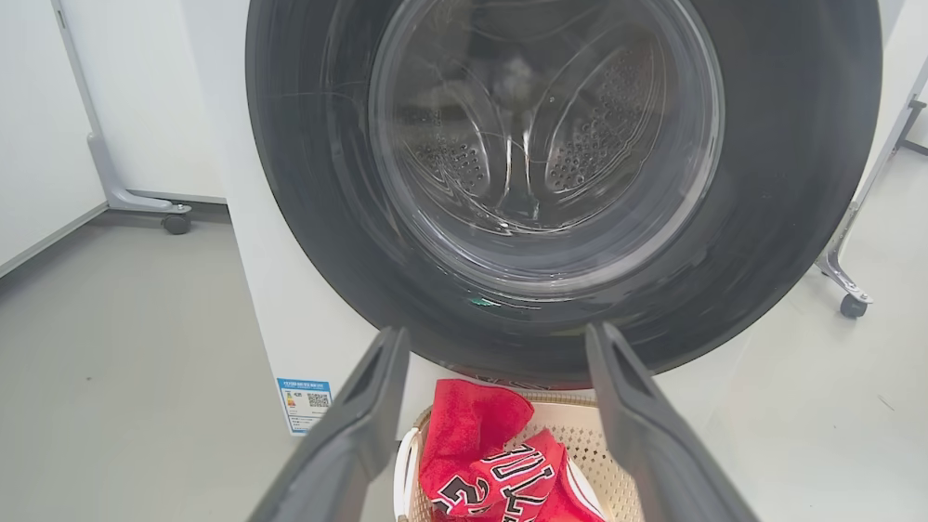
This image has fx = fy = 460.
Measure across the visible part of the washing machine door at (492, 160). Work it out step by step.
True span: about 46.3 cm
Endpoints: (260, 160), (866, 160)
Apparent span = 866 - 260 = 606 px
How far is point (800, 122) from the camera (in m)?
0.313
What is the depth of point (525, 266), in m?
0.484
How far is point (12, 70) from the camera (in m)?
0.747
